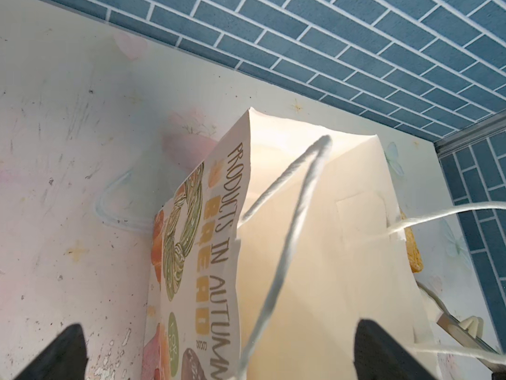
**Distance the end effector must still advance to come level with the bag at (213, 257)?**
8.8 centimetres.

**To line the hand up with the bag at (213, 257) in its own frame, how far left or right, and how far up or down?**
0.1 centimetres left, 5.5 centimetres down.

